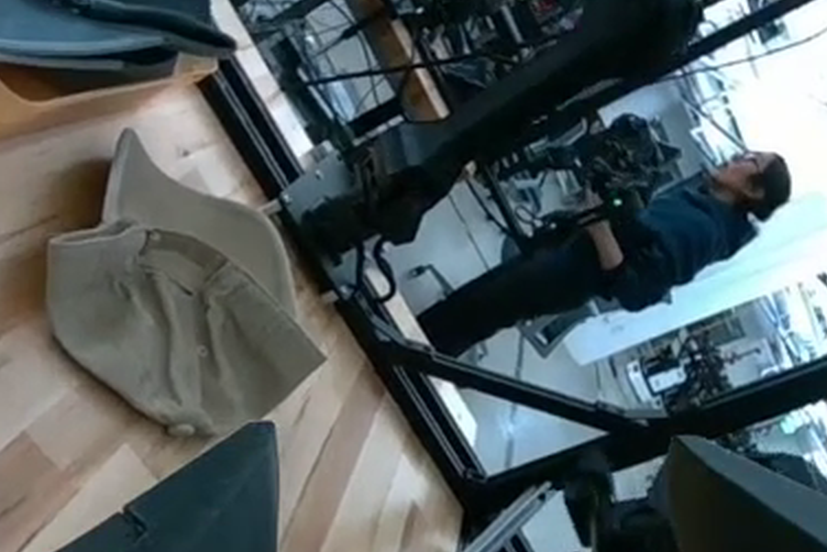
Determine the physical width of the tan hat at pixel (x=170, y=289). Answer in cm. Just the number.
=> 17.4
